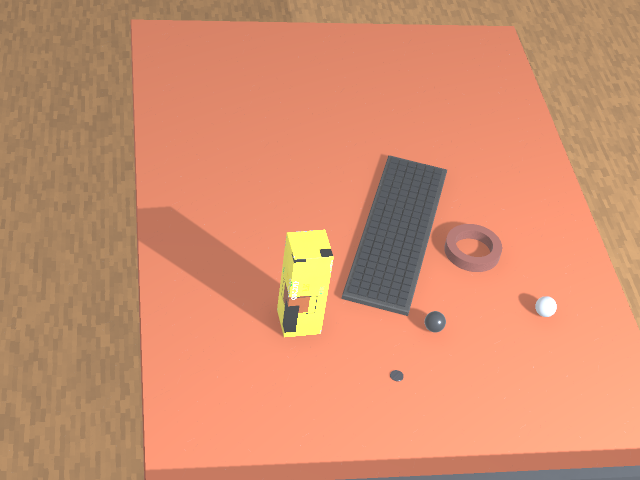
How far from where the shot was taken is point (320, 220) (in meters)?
2.437

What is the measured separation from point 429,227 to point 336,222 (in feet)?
0.617

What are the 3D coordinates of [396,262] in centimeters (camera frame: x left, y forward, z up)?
(-14.9, 235.1, -4.4)

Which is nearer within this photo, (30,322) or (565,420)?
(565,420)

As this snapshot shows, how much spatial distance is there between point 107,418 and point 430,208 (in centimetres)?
96.3

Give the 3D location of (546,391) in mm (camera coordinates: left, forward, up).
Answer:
(-410, 2181, -274)

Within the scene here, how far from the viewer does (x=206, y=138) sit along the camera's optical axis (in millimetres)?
2580

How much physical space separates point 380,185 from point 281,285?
1.391ft

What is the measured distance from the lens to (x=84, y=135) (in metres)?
3.583

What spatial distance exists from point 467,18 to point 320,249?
7.759 ft

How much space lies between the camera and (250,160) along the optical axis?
254.5 centimetres

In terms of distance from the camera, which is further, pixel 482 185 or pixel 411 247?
pixel 482 185

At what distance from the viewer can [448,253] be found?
7.846ft

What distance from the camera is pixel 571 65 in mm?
4116

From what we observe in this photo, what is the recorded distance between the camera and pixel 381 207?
245.9cm

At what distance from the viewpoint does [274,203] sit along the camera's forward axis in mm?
2458

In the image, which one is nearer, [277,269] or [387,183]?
[277,269]
